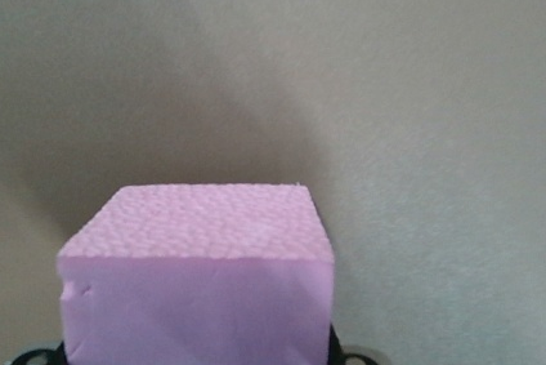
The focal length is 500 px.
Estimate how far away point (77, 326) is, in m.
0.112
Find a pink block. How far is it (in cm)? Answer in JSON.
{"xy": [201, 284], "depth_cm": 10.9}
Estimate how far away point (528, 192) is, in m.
0.176
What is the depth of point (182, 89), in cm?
17.6
